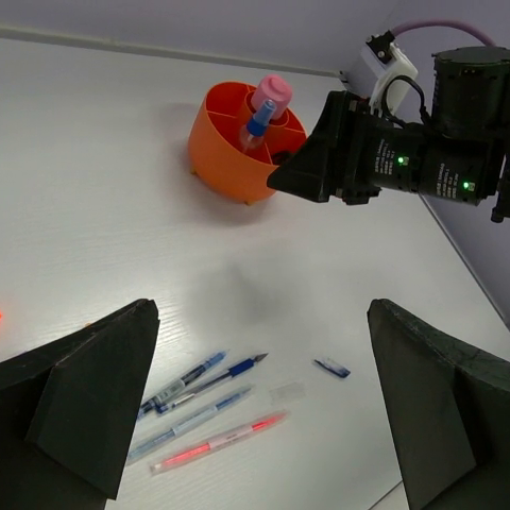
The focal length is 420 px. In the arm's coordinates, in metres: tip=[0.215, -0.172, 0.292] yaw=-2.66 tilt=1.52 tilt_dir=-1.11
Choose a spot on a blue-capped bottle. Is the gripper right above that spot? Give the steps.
Blue-capped bottle: at (252, 132)
Where the gripper would land: (120, 452)
Gap right in the image ~ 0.056 m
Gap up in the image ~ 0.326 m
Image right, in the arm's axes = (cos(yaw), sin(yaw)) = (cos(-2.66), sin(-2.66)) = (-0.886, -0.463)
Image up, in the arm's axes = (-sin(yaw), cos(yaw)) = (0.463, -0.886)
Move = gap right * image right + gap up * image up = 0.056 * (-0.886, -0.463) + 0.326 * (0.463, -0.886) = (0.101, -0.315) m
New position = tip + move = (0.215, -0.172) + (0.101, -0.315) = (0.316, -0.487) m
Distance to move = sqrt(0.101**2 + (-0.315)**2) = 0.331 m
Lined up (within 0.02 m)? 0.331 >= 0.02, so no
